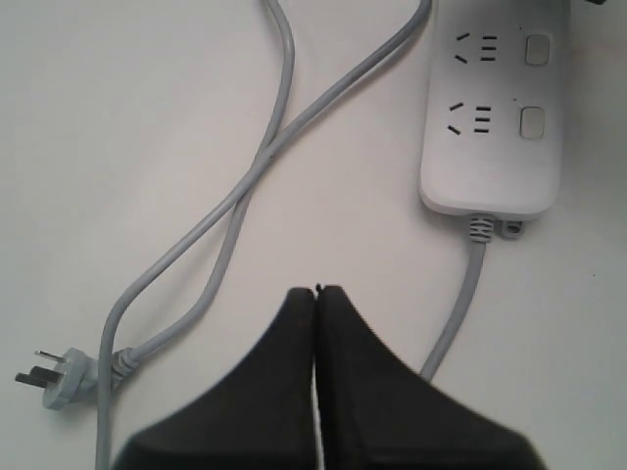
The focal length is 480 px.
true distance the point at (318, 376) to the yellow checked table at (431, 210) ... Yellow checked table not found
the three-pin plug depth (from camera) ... 29.0cm
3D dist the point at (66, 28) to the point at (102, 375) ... 25.0cm
